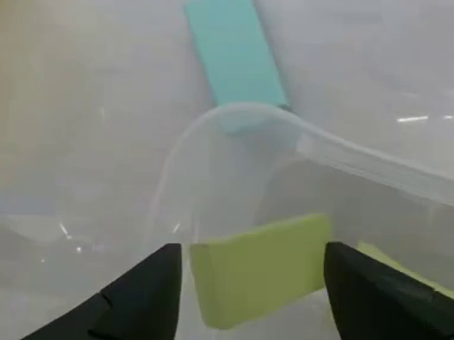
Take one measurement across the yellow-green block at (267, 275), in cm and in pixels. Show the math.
True span ≈ 2.5 cm
Opposite edges: (255, 229), (276, 309)
Span in pixels = √((276 - 255)² + (309 - 229)²) = 83 px
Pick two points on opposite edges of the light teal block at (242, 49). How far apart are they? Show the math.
True span ≈ 3.1 cm
Opposite edges: (202, 64), (267, 41)
Span in pixels = √((267 - 202)² + (64 - 41)²) = 69 px
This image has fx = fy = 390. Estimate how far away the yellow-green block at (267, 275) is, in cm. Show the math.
Depth = focal length × true span / span in pixels = 390 × 2.5 / 83 = 11.7 cm
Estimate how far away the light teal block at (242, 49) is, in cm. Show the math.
Depth = focal length × true span / span in pixels = 390 × 3.1 / 69 = 17.5 cm
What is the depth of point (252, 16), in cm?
17.1
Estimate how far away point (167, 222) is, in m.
0.207
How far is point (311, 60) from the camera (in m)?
0.176
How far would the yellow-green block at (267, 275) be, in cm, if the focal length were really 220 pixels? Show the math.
Depth = focal length × true span / span in pixels = 220 × 2.5 / 83 = 6.6 cm
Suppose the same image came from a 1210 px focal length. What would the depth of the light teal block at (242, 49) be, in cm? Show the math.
Depth = focal length × true span / span in pixels = 1210 × 3.1 / 69 = 54.4 cm
